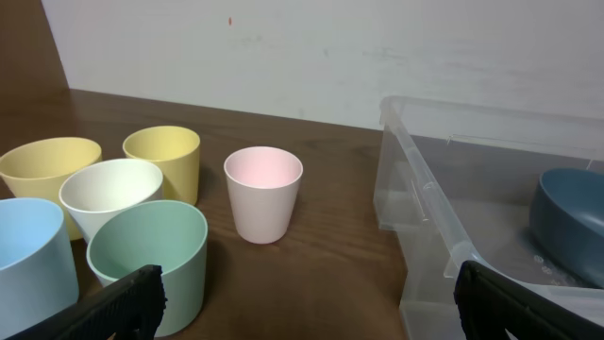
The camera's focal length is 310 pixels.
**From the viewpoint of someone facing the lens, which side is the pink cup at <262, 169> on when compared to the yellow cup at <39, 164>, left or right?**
left

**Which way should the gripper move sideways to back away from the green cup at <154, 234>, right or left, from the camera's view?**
right

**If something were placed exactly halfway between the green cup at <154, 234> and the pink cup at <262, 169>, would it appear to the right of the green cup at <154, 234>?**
yes

